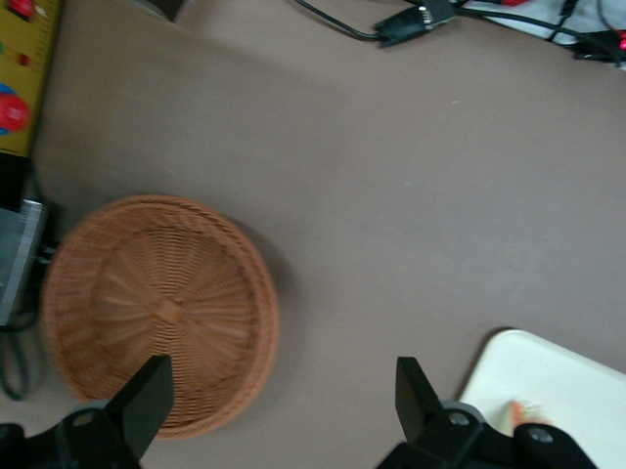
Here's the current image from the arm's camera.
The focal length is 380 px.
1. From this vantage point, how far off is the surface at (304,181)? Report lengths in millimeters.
approximately 477 mm
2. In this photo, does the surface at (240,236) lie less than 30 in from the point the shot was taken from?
yep
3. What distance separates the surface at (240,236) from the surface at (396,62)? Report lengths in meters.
approximately 0.283 m
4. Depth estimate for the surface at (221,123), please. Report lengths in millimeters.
approximately 482 mm
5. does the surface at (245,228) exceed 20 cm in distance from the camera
yep
